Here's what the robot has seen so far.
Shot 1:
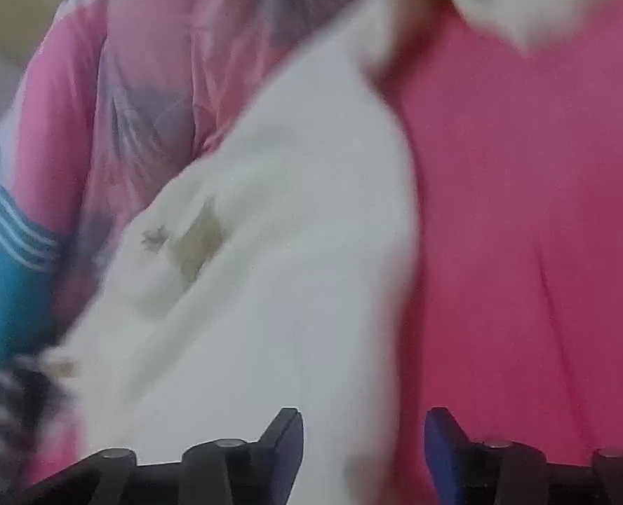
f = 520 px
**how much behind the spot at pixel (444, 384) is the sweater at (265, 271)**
About 131 mm.

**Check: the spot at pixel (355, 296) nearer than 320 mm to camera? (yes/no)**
Yes.

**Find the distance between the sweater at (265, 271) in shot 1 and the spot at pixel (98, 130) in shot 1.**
About 546 mm.

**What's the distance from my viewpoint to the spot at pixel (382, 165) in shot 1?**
About 275 mm.

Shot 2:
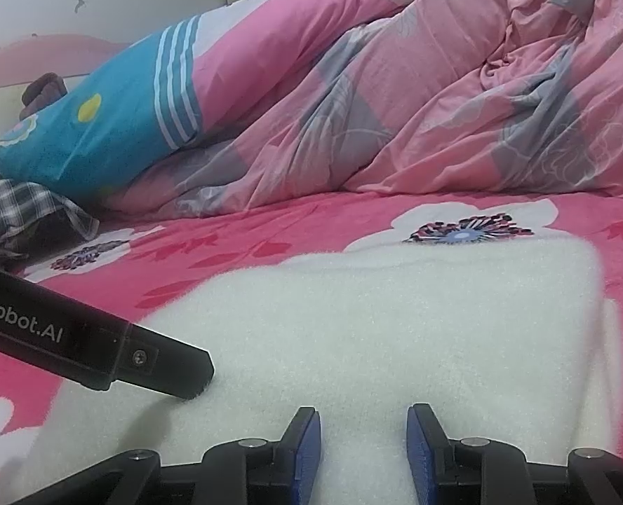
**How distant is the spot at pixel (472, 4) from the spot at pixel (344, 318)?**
About 704 mm.

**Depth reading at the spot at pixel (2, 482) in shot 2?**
About 225 mm.

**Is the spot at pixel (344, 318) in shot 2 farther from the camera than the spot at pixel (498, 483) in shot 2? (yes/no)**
Yes.

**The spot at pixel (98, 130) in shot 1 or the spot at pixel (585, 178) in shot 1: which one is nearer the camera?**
The spot at pixel (585, 178) in shot 1.

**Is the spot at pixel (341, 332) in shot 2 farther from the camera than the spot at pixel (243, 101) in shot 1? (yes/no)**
No.

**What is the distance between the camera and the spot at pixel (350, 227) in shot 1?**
About 261 mm.

